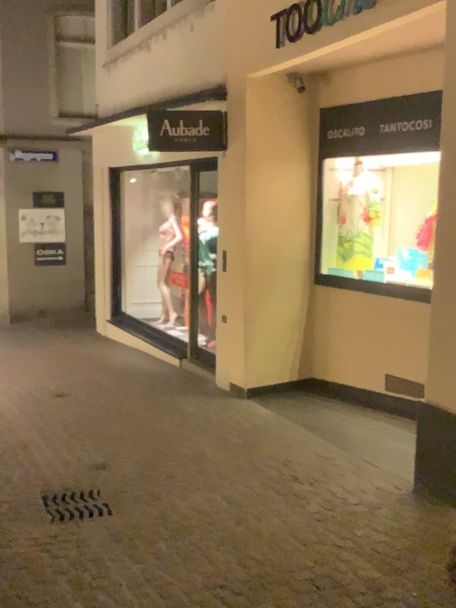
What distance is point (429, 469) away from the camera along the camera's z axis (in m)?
4.56

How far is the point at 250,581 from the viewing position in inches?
138

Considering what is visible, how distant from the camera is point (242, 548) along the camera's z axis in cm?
389

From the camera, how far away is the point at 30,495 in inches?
183

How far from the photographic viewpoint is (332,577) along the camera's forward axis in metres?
3.54

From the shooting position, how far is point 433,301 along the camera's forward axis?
4559 mm

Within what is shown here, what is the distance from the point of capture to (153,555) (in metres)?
3.81

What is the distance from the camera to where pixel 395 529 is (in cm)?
409
